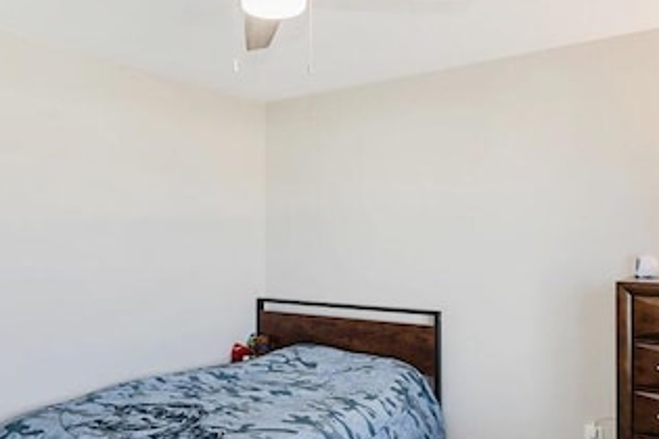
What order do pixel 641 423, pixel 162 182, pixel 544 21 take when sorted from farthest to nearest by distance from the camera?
pixel 162 182, pixel 544 21, pixel 641 423

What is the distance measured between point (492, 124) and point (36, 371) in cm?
282

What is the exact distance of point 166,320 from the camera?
3824mm

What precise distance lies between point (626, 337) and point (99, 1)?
2680 mm

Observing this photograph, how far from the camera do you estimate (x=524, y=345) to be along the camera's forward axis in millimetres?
3467

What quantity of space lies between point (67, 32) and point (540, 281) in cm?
278

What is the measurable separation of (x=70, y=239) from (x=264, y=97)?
180 cm

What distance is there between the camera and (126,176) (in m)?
3.63

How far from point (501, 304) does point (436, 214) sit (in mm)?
669

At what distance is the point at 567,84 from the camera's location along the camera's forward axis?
3412 mm

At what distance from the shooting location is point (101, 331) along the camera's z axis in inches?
135

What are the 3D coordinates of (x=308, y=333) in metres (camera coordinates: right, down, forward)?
(-0.15, 0.79, 4.23)

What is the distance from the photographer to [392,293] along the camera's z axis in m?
3.99

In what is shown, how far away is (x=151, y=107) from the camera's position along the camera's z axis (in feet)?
12.5

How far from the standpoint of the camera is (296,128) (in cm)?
449

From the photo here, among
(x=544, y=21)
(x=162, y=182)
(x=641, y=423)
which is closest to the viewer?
(x=641, y=423)

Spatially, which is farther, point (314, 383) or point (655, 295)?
point (314, 383)

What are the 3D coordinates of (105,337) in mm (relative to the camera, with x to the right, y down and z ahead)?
(-1265, 673, 3443)

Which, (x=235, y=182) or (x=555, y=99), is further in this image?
(x=235, y=182)

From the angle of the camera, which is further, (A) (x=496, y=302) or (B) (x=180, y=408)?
(A) (x=496, y=302)

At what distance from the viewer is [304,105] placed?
175 inches

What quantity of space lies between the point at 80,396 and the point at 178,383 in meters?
0.52

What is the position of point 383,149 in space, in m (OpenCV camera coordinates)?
(0.35, -0.44, 4.05)
